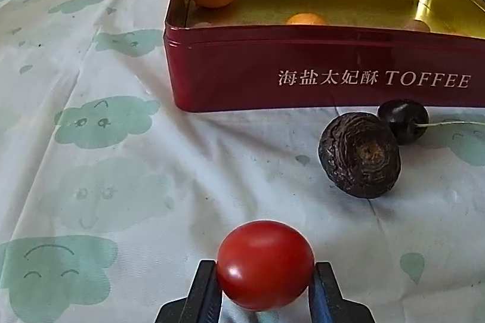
**Suppose the red tomato at [266, 261] gets towed away from the dark wrinkled fruit at [358, 153]. Which side of the red tomato at [266, 261] is at the back, left or right?**
right

**From the camera's view, is it untrue that the dark wrinkled fruit at [358, 153] is not to the right of the red tomato at [266, 261]?**
yes

**To spot the red toffee tin at [405, 32] near the end of an edge-to-edge sweep of the photo, should the sweep begin at the left or right edge?**
left

**Printing this photo line by line beginning at the top, would the red tomato at [266, 261] start printing later than the dark wrinkled fruit at [358, 153]?**
yes

